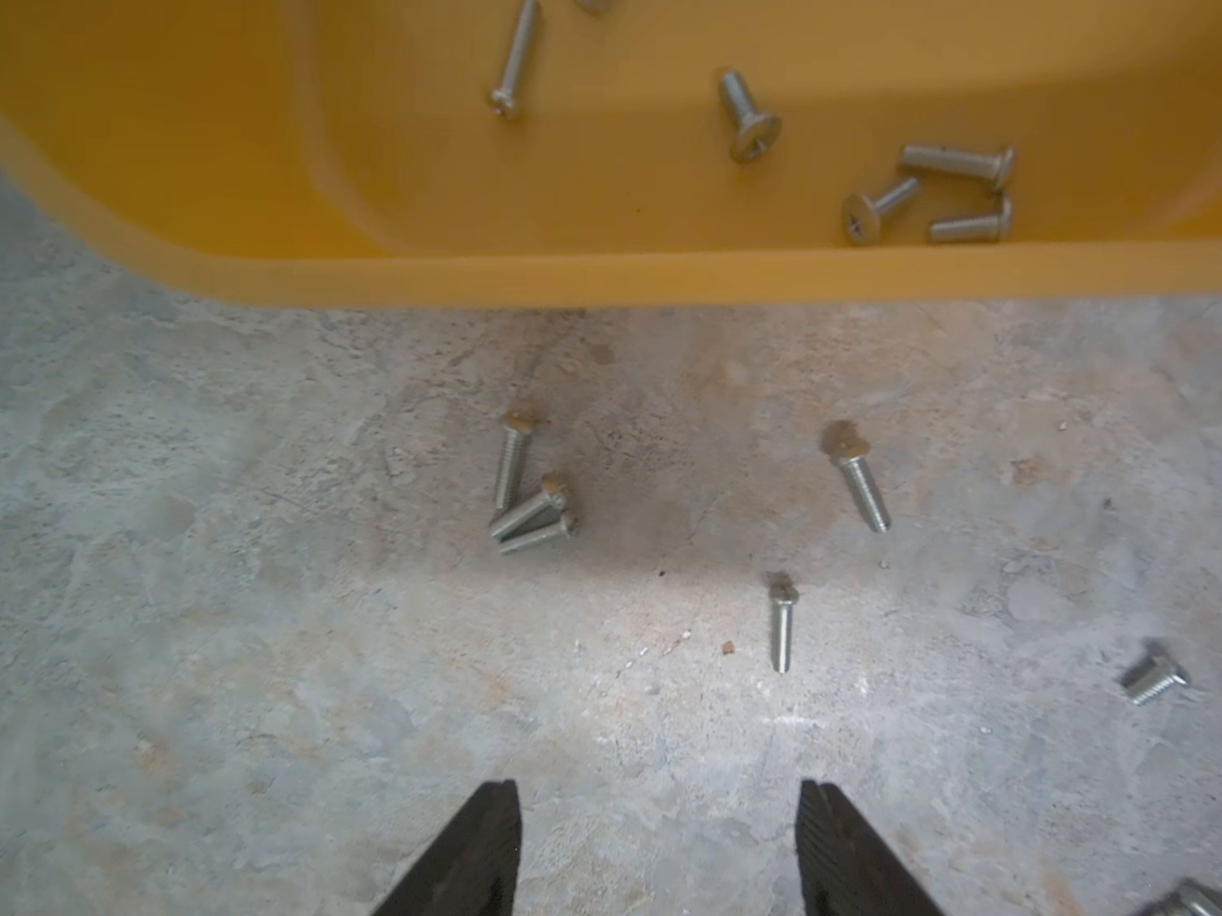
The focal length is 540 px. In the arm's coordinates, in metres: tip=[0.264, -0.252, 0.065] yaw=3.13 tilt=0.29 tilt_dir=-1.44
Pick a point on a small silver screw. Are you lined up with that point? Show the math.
Small silver screw: at (755, 122)
Spot straight below the gripper: (674, 644)
Offset right in the picture ~ 0.019 m
Offset up in the picture ~ 0.117 m
Picture right, in the arm's axes = (cos(yaw), sin(yaw)) = (cos(3.13), sin(3.13)) = (-1.000, 0.012)
Picture up, in the arm's axes = (-sin(yaw), cos(yaw)) = (-0.012, -1.000)
Move = offset right * picture right + offset up * picture up = 0.019 * (-1.000, 0.012) + 0.117 * (-0.012, -1.000) = (-0.020, -0.117) m
Goal = tip + move = (0.264, -0.252) + (-0.020, -0.117) = (0.244, -0.369) m
Length of the move = sqrt((-0.020)**2 + (-0.117)**2) = 0.119 m
Lined up (within 0.02 m)? 0.119 >= 0.02, so no
